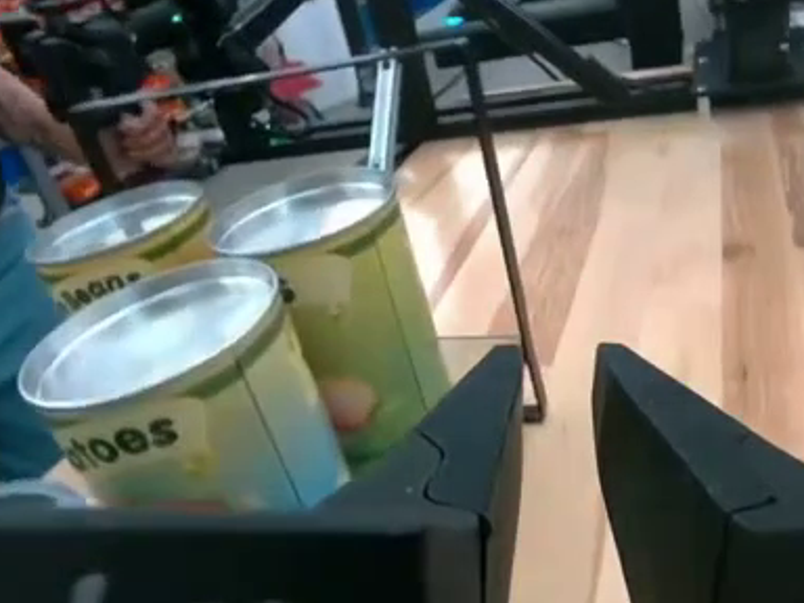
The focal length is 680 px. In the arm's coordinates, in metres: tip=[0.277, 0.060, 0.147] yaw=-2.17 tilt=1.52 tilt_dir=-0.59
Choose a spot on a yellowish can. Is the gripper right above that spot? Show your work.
Yellowish can: pixel (168, 384)
Where the gripper would land: below the picture
Error right in the picture ≈ -0.095 m
Error up in the picture ≈ 0.044 m
Picture right, in the arm's axes = (cos(yaw), sin(yaw)) = (cos(-2.17), sin(-2.17)) = (-0.564, -0.826)
Picture up, in the arm's axes = (-sin(yaw), cos(yaw)) = (0.826, -0.564)
Move = error right * picture right + error up * picture up = -0.095 * (-0.564, -0.826) + 0.044 * (0.826, -0.564) = (0.090, 0.054) m
Target = tip + move = (0.277, 0.060) + (0.090, 0.054) = (0.367, 0.114) m
Length of the move = sqrt(0.090^2 + 0.054^2) = 0.105 m
Lined up (within 0.02 m)? 0.105 >= 0.02, so no
